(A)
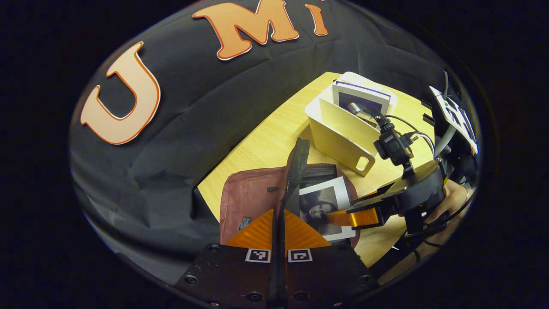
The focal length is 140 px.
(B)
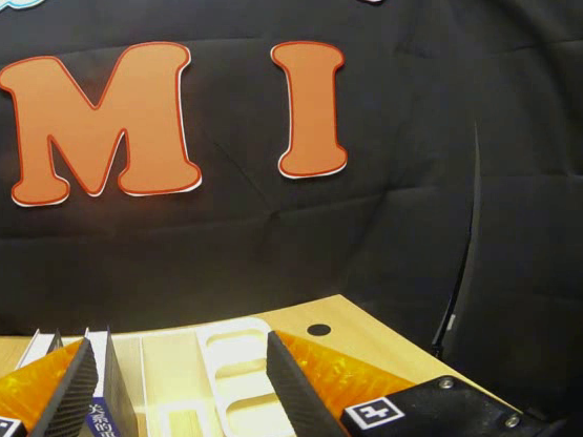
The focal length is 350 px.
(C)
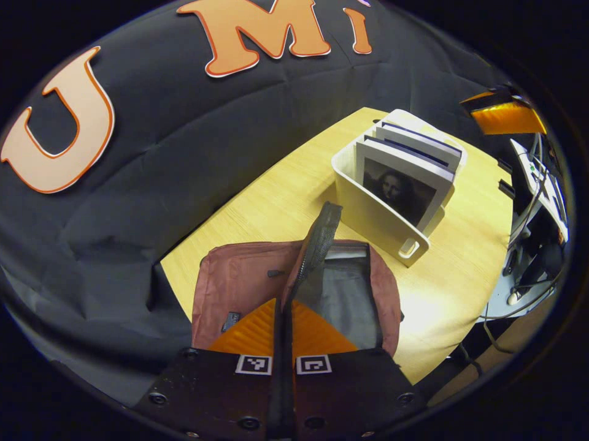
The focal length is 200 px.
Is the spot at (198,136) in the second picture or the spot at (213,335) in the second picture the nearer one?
The spot at (213,335) in the second picture.

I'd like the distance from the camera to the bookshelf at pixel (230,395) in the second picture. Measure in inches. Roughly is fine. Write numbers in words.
Fourteen inches.

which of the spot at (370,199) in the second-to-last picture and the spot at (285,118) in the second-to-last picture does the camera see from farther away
The spot at (370,199) in the second-to-last picture.

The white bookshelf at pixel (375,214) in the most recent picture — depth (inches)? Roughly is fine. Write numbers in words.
Fourteen inches.

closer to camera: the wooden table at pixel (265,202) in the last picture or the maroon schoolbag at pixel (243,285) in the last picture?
The maroon schoolbag.

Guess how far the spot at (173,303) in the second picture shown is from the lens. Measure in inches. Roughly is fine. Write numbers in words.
Twenty-seven inches.

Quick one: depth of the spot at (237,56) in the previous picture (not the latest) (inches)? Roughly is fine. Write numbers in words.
Twenty-one inches.

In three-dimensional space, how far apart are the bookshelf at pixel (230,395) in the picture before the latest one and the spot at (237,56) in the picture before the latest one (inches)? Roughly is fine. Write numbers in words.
Twenty-four inches.

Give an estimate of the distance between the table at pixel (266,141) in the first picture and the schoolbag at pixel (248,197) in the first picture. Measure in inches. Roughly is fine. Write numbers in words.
Twelve inches.

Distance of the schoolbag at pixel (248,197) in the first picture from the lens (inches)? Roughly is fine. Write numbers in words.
Fifteen inches.

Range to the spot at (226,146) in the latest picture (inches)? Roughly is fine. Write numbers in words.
Seventeen inches.

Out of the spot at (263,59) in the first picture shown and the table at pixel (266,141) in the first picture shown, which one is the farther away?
The table at pixel (266,141) in the first picture shown.

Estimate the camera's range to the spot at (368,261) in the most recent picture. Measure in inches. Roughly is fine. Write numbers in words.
Fourteen inches.

